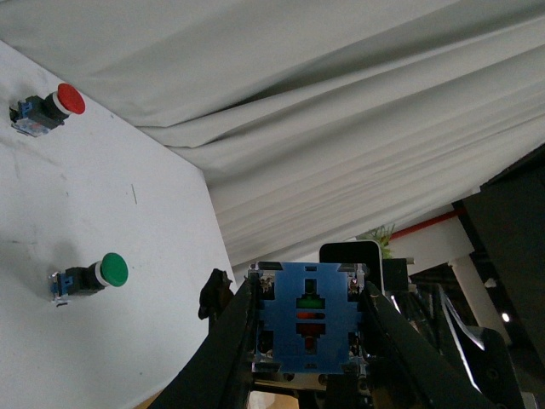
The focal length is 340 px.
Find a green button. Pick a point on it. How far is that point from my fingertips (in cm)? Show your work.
Where the fingertips would meet: pixel (302, 281), depth ~ 10.2 cm
Green button: pixel (114, 270), depth ~ 36.5 cm
Forward = object depth - fingertip depth = 36.5 - 10.2 = 26.3 cm
Right of the fingertips ~ -18.0 cm
Down from the fingertips ~ 4.4 cm
Distance = sqrt(forward**2 + right**2 + down**2) = sqrt(26.3**2 + (-18.0)**2 + 4.4**2) = 32.2 cm
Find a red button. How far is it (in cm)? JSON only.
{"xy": [71, 98], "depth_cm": 40.1}
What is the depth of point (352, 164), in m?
1.017
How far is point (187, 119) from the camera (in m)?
0.673
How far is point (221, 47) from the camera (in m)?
0.515
